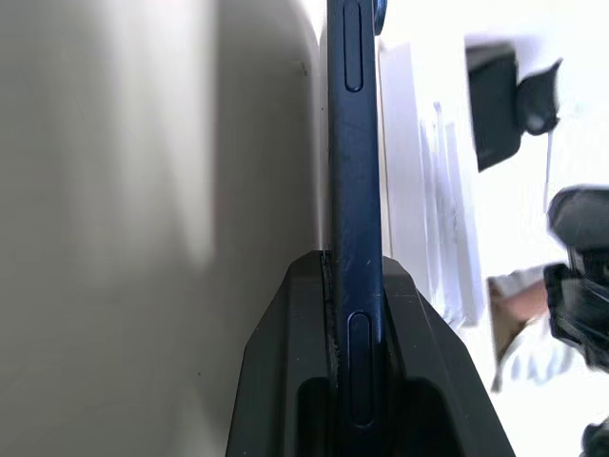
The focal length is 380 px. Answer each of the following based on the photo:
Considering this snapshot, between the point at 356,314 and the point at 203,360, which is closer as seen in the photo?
the point at 356,314

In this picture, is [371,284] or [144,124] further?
[144,124]

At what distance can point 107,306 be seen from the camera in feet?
0.238

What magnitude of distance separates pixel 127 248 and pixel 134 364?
2.3 cm

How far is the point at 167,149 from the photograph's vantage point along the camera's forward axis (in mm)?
88

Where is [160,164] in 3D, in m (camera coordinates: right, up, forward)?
(-0.033, 0.015, 0.086)

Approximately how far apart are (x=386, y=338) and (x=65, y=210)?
0.063 metres

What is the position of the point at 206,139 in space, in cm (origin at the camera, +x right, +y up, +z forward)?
(-2.6, 2.4, 9.8)

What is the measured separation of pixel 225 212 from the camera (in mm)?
100

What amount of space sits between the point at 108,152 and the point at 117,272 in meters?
0.025

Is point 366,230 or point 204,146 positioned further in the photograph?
point 204,146

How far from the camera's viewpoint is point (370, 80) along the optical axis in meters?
0.073

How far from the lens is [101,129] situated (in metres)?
0.076

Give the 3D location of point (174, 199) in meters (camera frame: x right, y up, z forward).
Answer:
(-0.031, 0.007, 0.088)

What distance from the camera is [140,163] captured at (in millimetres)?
82

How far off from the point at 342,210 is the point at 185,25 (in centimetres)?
7.1

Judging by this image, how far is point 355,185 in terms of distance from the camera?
2.65 inches

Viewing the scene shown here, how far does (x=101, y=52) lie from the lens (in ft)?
0.254

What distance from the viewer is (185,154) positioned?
92 millimetres

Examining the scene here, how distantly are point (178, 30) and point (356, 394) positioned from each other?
9.5 cm

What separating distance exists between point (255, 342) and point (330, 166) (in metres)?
0.034
